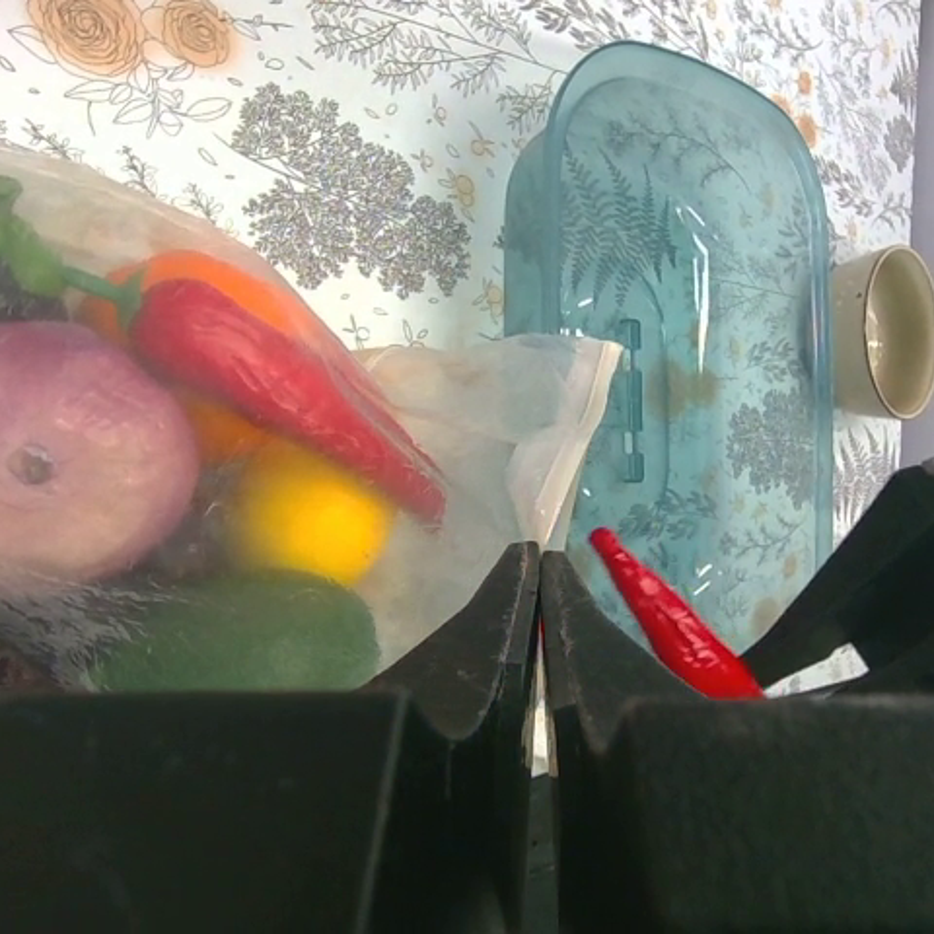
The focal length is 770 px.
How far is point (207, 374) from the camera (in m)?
0.24
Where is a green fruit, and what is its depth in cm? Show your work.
Pixel: (263, 631)
Endpoints: (140, 633), (371, 628)
Apparent size = √((371 − 140)² + (633 − 628)²) = 231 px
Actual size ≈ 7.2 cm
Depth = focal length × actual size / apparent size = 770 × 7.2 / 231 = 24.0 cm
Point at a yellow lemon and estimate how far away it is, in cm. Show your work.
Pixel: (302, 514)
Endpoints: (233, 492), (383, 548)
Apparent size = √((383 − 233)² + (548 − 492)²) = 160 px
Actual size ≈ 5.5 cm
Depth = focal length × actual size / apparent size = 770 × 5.5 / 160 = 26.5 cm
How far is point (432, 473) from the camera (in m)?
0.27
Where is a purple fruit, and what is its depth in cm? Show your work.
Pixel: (65, 448)
Endpoints: (68, 323), (68, 584)
Apparent size = 584 − 323 = 261 px
Actual size ≈ 7.5 cm
Depth = focal length × actual size / apparent size = 770 × 7.5 / 261 = 22.1 cm
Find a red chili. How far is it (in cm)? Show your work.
Pixel: (191, 331)
Endpoints: (141, 305), (432, 466)
Apparent size = √((432 − 141)² + (466 − 305)²) = 333 px
Actual size ≈ 10.6 cm
Depth = focal length × actual size / apparent size = 770 × 10.6 / 333 = 24.5 cm
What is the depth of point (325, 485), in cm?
26.4
